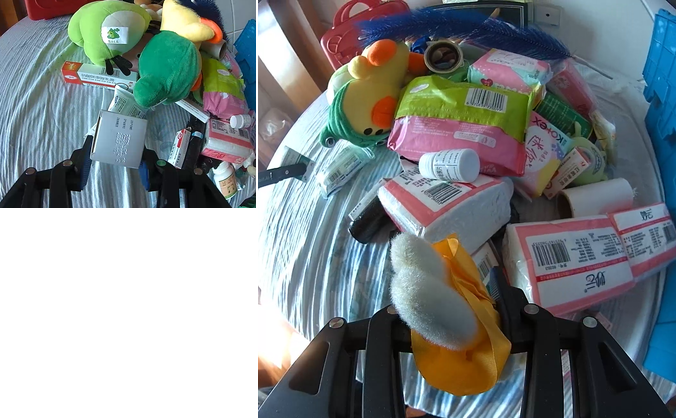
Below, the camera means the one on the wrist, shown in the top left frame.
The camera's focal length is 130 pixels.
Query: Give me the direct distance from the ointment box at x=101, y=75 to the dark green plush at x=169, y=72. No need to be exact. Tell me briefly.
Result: Around 12 cm, point to point.
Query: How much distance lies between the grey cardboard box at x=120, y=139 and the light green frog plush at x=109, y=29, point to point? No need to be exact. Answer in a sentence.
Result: It's about 14 cm.
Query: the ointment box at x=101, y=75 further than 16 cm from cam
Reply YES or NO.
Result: YES.
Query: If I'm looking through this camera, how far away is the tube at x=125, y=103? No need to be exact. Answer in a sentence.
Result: It's 21 cm away.
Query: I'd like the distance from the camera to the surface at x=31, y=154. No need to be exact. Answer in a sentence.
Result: I'd estimate 15 cm.
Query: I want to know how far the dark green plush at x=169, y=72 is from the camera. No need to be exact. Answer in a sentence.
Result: The depth is 14 cm.
